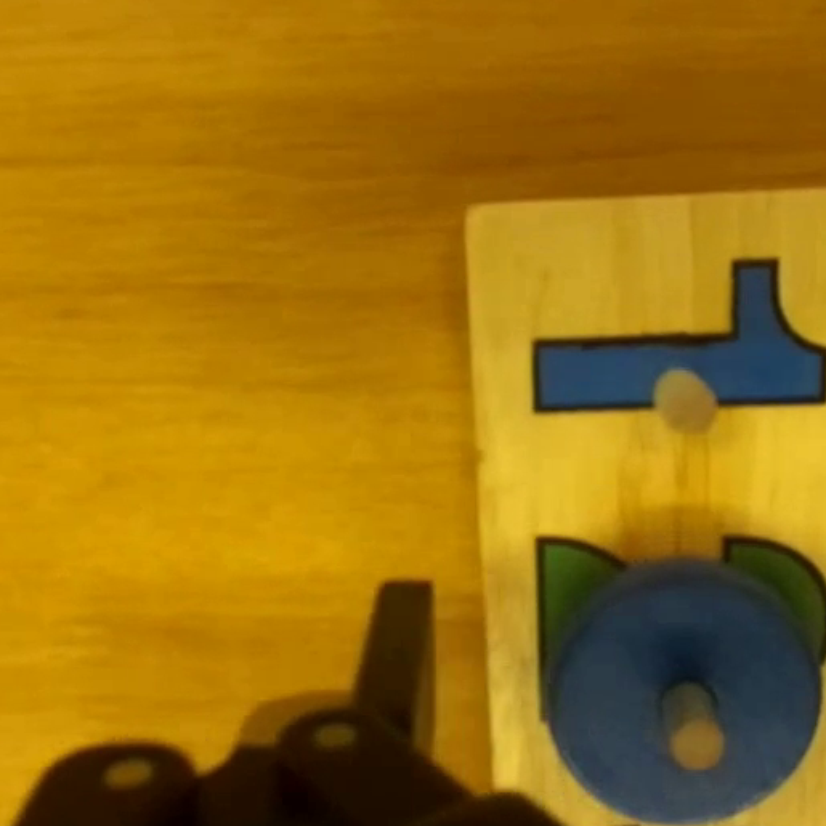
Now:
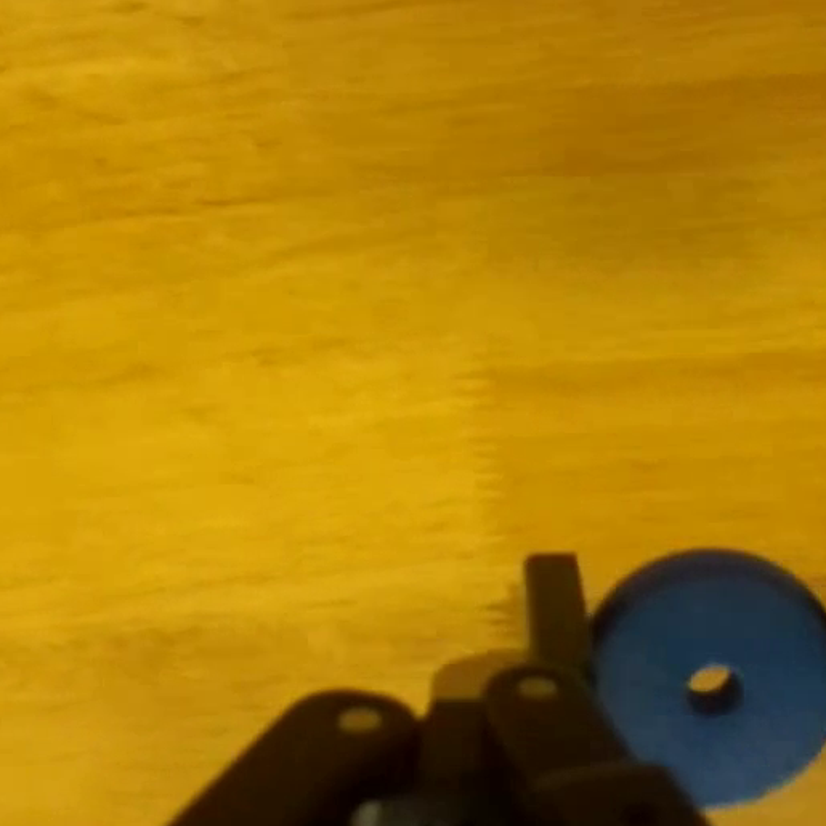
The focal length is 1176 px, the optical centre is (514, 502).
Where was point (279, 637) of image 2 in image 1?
out of view
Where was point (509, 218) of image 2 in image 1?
[128, 438]
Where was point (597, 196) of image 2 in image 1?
[239, 420]
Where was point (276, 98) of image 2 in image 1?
out of view
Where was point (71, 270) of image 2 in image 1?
out of view
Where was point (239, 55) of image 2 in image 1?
out of view
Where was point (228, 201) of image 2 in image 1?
out of view
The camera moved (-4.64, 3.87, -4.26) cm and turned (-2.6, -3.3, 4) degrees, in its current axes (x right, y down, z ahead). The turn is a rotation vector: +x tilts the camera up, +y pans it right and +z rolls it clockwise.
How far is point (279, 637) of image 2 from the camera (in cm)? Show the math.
In image 1: out of view, so can't triangulate
Estimated depth ≈ 24.6 cm
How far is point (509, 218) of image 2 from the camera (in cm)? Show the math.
In image 1: (128, 438)
Lens distortion: small
Corrected for the turn = (128, 438) rotated by (2.6, 3.3, -4) degrees = (195, 410)
Shift in x = 195 - 509 = -314 px
Pixels from centre = 195 - 514 = -319 px
Depth = (focal length · move right - pixels from centre · move ahead) / shift = (1176 · (-4.64) - (-319) · (-4.26)) / (-314) = (-5456.64 - 1358.94) / (-314) = -6815.58 / (-314) = 21.7 cm
